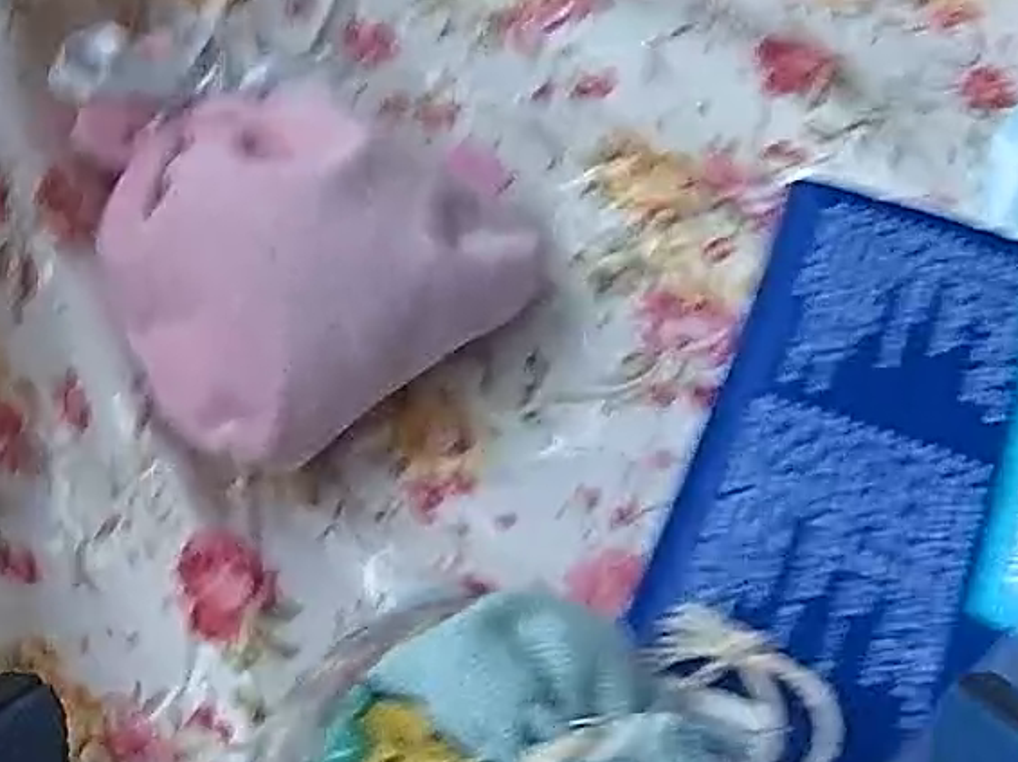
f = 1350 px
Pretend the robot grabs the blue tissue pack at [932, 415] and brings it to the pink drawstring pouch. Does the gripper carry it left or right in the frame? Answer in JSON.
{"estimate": "left"}
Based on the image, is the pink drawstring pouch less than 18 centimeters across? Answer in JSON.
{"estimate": true}
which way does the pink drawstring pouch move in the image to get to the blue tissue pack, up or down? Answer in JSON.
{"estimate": "down"}
